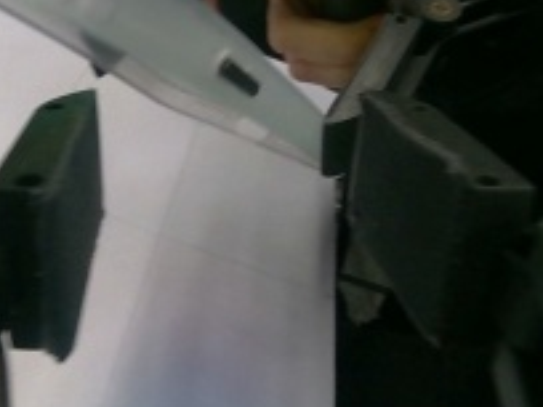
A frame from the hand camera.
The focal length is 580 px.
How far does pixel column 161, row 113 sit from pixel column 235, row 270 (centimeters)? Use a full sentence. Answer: The direct distance between pixel column 235, row 270 and pixel column 161, row 113 works out to 14.3 cm.
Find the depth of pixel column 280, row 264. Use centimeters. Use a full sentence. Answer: From where the picture was taken, pixel column 280, row 264 is about 35.3 cm away.
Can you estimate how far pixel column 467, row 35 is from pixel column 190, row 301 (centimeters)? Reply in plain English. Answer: Straight-line distance, pixel column 190, row 301 to pixel column 467, row 35: 19.8 cm.
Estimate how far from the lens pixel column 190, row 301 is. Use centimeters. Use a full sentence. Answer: Measured from the camera, pixel column 190, row 301 is 30.6 cm away.
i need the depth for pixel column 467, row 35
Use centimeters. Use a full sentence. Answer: The z-distance from the camera to pixel column 467, row 35 is 16.3 cm.
